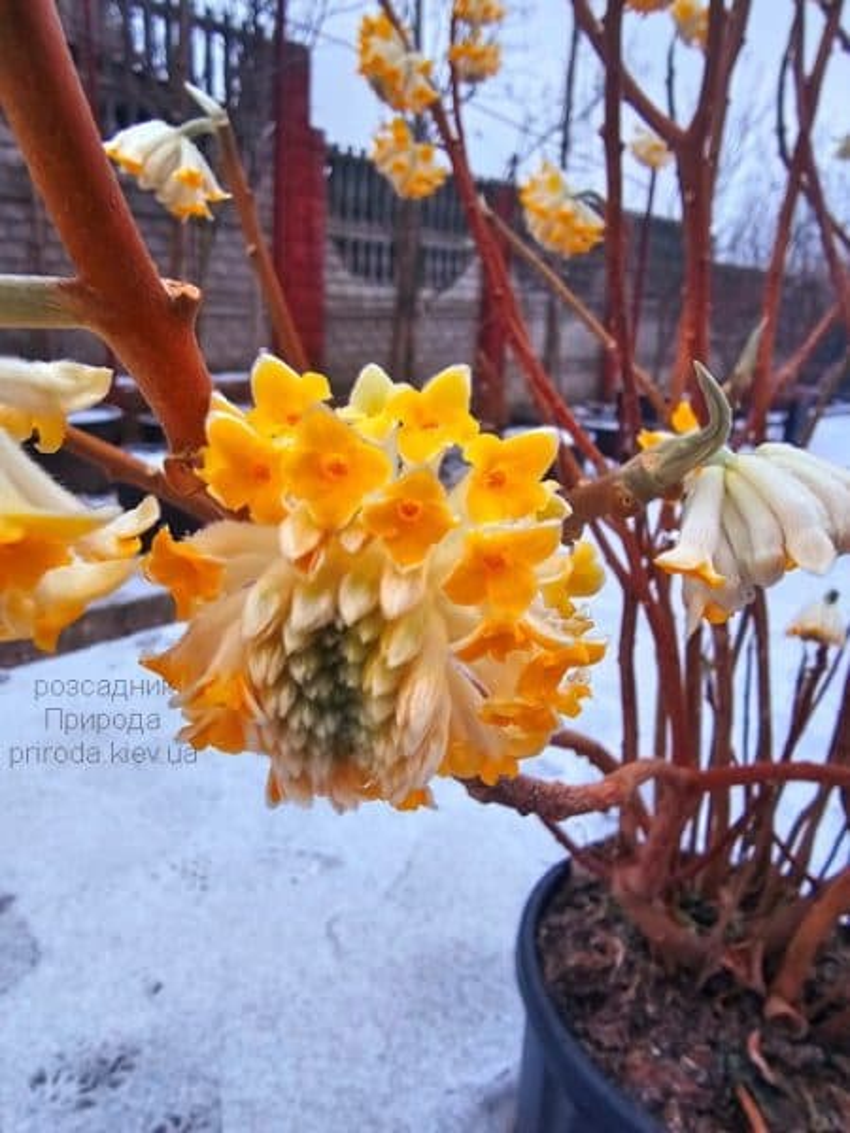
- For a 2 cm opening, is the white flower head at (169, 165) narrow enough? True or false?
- false
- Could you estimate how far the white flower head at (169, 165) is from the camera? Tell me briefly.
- Roughly 44 cm from the viewpoint.
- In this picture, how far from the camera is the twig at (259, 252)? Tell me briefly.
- It's about 39 cm away.
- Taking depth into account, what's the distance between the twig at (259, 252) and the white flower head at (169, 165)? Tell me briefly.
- Approximately 8 cm.
